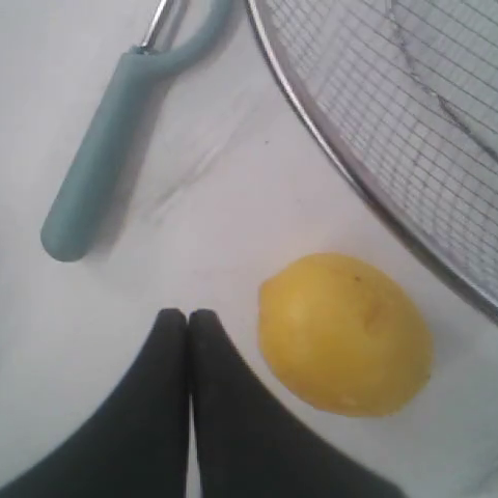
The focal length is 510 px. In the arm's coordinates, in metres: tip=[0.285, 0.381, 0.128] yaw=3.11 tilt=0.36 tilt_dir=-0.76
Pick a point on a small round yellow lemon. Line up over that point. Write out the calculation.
Small round yellow lemon: pixel (344, 339)
Going straight down, the gripper lands at: (246, 274)
Gap right in the picture ≈ 0.039 m
Gap up in the picture ≈ -0.008 m
Picture right, in the arm's axes = (cos(yaw), sin(yaw)) = (cos(3.11), sin(3.11)) = (-1.000, 0.032)
Picture up, in the arm's axes = (-sin(yaw), cos(yaw)) = (-0.032, -1.000)
Move = gap right · picture right + gap up · picture up = 0.039 · (-1.000, 0.032) + (-0.008) · (-0.032, -1.000) = (-0.039, 0.009) m
Target = tip + move = (0.285, 0.381) + (-0.039, 0.009) = (0.246, 0.390) m
Distance to move = √((-0.039)² + 0.009²) = 0.040 m
Already lined up (within 0.02 m)? 0.040 ≥ 0.02, so no
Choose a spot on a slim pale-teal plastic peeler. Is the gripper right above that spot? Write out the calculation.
Slim pale-teal plastic peeler: pixel (82, 201)
Going straight down, the gripper lands at: (246, 274)
Gap right in the picture ≈ -0.071 m
Gap up in the picture ≈ 0.030 m
Picture right, in the arm's axes = (cos(yaw), sin(yaw)) = (cos(3.11), sin(3.11)) = (-1.000, 0.032)
Picture up, in the arm's axes = (-sin(yaw), cos(yaw)) = (-0.032, -1.000)
Move = gap right · picture right + gap up · picture up = -0.071 · (-1.000, 0.032) + 0.030 · (-0.032, -1.000) = (0.070, -0.032) m
Target = tip + move = (0.285, 0.381) + (0.070, -0.032) = (0.355, 0.349) m
Distance to move = √(0.070² + (-0.032)²) = 0.077 m
Lined up (within 0.02 m)? 0.077 ≥ 0.02, so no
